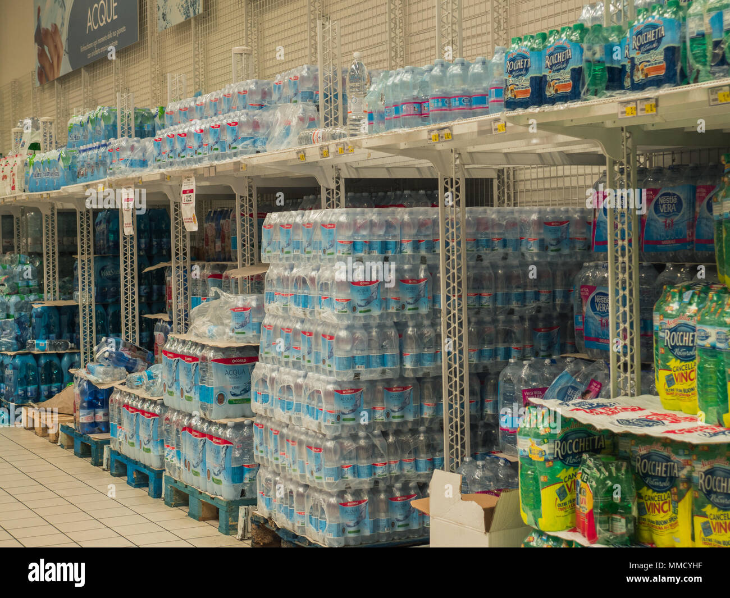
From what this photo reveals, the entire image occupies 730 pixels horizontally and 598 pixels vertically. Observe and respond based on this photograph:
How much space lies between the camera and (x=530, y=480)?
3895mm

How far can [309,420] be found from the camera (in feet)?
17.5

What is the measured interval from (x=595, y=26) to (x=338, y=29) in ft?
8.78

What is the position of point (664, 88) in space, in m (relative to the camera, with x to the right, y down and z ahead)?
(1.08, -0.76, 3.31)

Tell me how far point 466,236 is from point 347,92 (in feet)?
5.19

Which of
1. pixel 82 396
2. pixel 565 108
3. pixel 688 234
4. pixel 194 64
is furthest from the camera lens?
pixel 194 64

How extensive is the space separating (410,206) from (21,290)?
6543 millimetres

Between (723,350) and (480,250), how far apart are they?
228cm

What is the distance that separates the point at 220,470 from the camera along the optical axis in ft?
21.1

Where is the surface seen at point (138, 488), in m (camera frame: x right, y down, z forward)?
(-1.95, 1.64, 7.91)

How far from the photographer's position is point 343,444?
207 inches

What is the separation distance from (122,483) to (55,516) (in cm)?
119

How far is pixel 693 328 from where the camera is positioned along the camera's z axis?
3.59 m

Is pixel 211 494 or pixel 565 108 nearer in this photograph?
pixel 565 108

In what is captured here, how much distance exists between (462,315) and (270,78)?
240 inches

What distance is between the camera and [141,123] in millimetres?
9625

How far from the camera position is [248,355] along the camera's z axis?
259 inches

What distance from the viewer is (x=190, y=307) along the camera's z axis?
8539 millimetres

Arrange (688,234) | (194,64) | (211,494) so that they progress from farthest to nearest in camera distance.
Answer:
1. (194,64)
2. (211,494)
3. (688,234)

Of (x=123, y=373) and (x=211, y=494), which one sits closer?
(x=211, y=494)

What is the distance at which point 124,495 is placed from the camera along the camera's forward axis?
25.0 feet

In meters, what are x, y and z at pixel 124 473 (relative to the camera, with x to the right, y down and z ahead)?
(-2.22, 1.61, 8.45)

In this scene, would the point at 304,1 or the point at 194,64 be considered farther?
the point at 194,64
